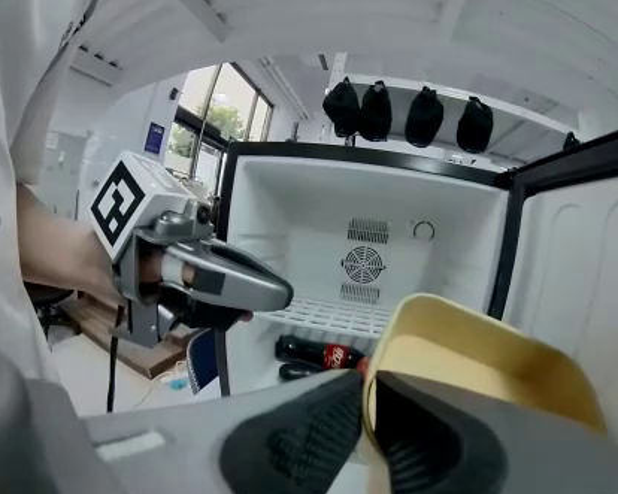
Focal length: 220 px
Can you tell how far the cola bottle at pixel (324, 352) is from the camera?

0.475 metres

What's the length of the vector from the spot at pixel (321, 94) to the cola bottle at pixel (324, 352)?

6.579 metres

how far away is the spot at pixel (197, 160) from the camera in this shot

4.665 metres

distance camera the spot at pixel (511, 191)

0.196 metres

